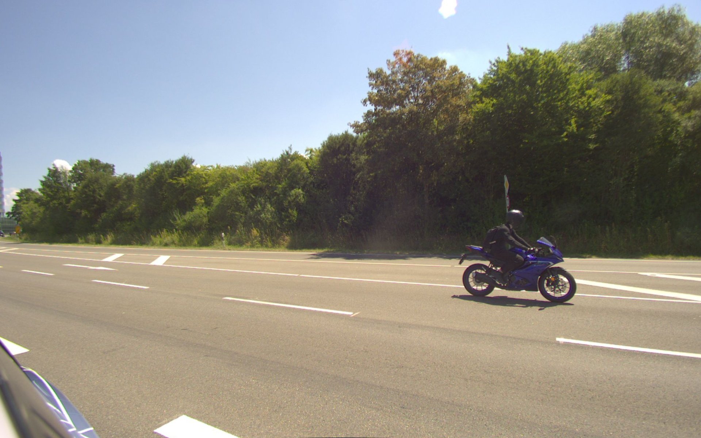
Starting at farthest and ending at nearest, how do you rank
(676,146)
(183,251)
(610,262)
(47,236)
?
(47,236) → (183,251) → (676,146) → (610,262)

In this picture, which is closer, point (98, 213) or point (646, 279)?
point (646, 279)

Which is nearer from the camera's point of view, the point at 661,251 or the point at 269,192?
the point at 661,251

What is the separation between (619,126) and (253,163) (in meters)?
27.9

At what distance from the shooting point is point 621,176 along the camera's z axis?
52.9 feet

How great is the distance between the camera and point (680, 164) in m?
15.1

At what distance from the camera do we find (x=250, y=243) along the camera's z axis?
25783 millimetres

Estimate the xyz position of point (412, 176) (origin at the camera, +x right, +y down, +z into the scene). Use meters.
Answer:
(3.72, -2.20, 20.15)

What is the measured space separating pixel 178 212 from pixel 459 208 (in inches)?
1037

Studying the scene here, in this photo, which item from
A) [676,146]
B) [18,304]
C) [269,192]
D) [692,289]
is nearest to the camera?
[692,289]

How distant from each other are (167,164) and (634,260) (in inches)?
1477

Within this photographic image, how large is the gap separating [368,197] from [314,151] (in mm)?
8081

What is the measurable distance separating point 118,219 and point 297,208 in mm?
25488

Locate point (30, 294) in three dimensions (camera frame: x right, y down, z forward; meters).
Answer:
(-7.60, 1.81, 8.79)

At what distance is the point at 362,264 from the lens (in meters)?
13.7

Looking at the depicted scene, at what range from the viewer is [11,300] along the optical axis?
8124mm

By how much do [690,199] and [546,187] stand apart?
5.37 meters

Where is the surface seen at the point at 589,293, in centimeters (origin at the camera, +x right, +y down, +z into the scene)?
(469, 141, 698)

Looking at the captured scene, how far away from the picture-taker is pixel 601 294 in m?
7.01

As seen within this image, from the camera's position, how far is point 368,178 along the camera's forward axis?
21.7 m

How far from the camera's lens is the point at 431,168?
2047cm

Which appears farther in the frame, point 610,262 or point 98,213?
point 98,213

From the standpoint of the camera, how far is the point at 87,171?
46.9m
